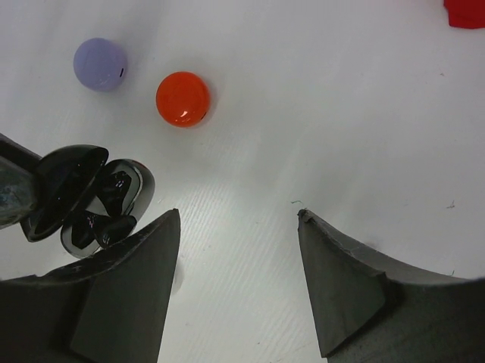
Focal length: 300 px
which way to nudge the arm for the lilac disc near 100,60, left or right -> I'd say left.
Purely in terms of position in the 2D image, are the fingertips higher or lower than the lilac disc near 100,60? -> In the 2D image, the fingertips appear lower than the lilac disc near 100,60.
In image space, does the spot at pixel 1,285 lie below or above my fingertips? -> In the camera image, the spot at pixel 1,285 is below the fingertips.
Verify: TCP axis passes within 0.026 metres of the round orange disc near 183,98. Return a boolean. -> false
